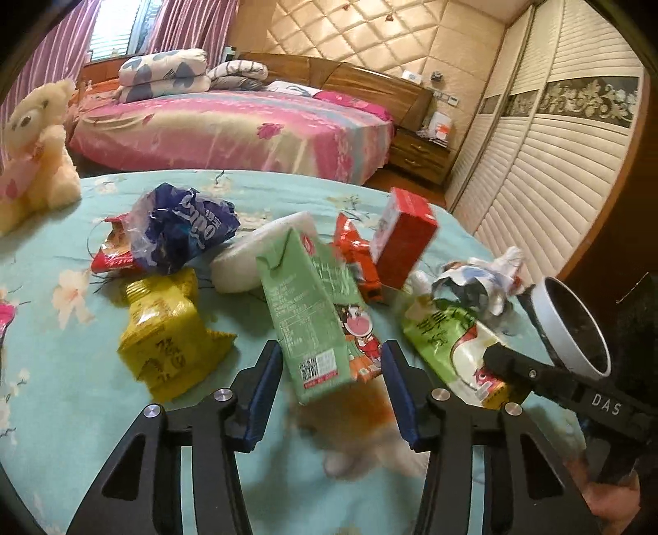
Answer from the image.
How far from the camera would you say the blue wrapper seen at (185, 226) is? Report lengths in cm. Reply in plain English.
The range from the camera to the blue wrapper seen at (185, 226) is 14.5 centimetres.
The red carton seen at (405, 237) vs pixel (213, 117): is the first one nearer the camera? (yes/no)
Yes
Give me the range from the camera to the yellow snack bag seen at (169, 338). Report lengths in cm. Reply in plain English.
The yellow snack bag seen at (169, 338) is at a depth of 11.1 centimetres.
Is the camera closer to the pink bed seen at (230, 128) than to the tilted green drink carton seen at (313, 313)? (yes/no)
No
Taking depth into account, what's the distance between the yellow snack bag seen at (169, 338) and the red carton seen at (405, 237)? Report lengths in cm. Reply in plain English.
The straight-line distance between the yellow snack bag seen at (169, 338) and the red carton seen at (405, 237) is 16.5 centimetres.
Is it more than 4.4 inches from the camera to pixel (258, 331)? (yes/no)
Yes
